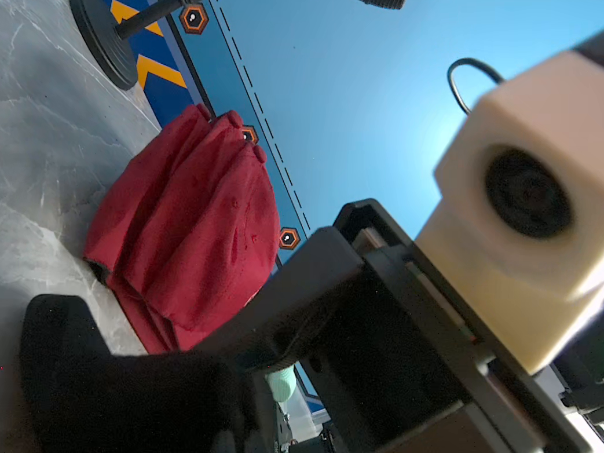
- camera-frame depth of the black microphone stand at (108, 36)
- 430 millimeters
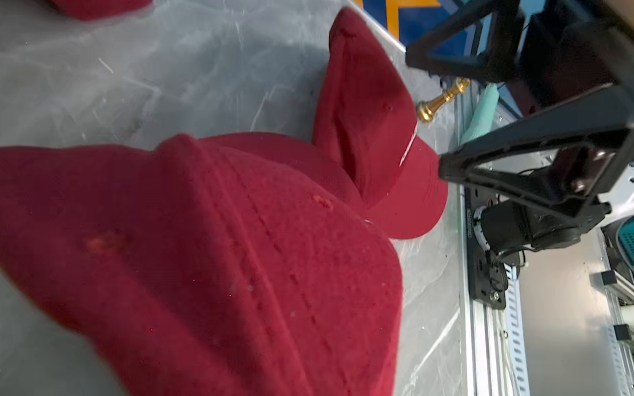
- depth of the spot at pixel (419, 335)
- 341 millimeters
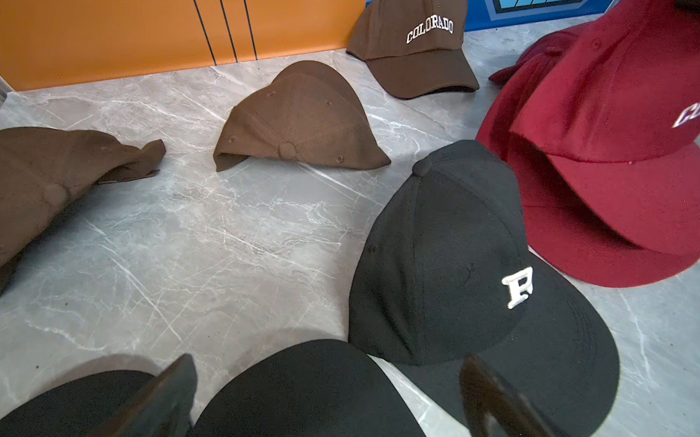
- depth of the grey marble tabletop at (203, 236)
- 283 millimeters
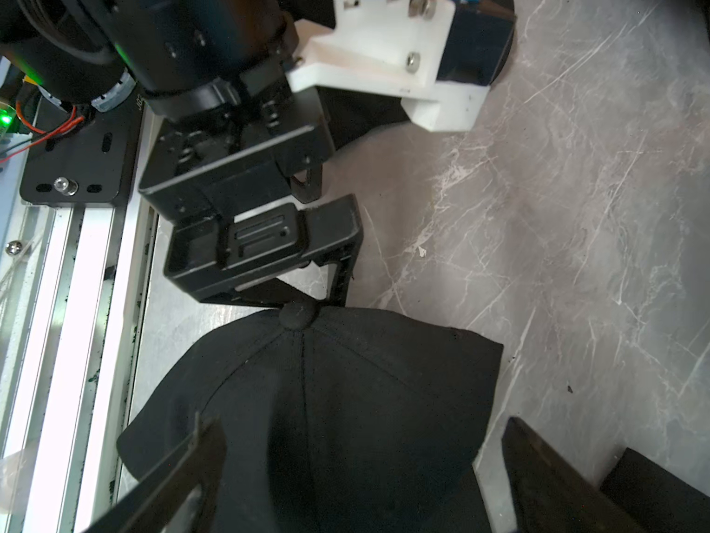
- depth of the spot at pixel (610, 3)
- 288 millimeters
